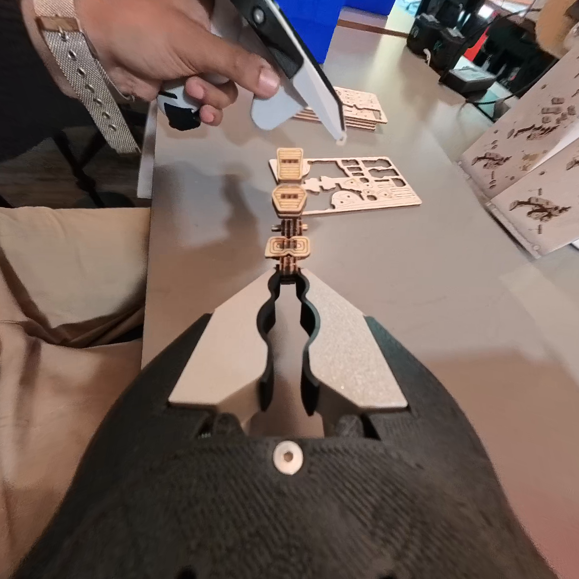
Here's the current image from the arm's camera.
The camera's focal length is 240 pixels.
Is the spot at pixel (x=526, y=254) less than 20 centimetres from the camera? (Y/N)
N
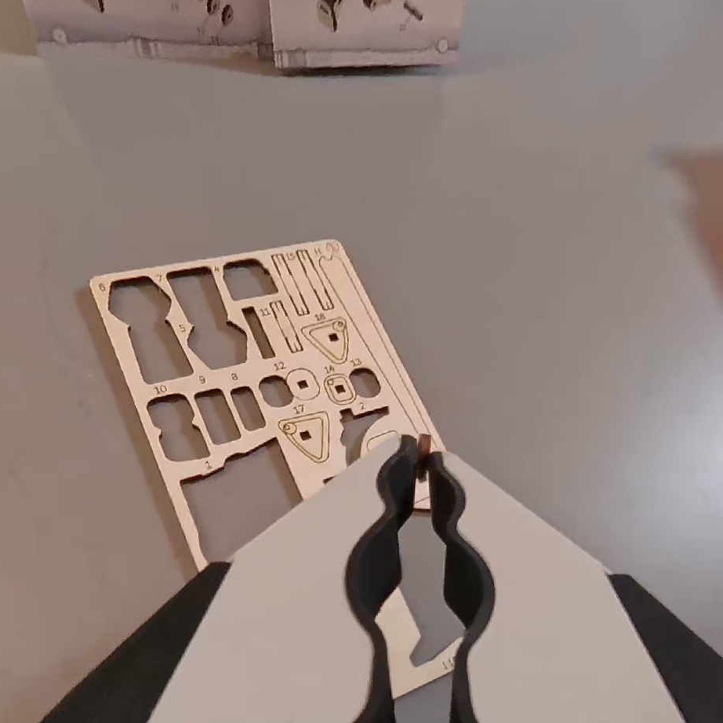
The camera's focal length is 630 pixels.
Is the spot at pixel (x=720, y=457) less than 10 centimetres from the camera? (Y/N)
N
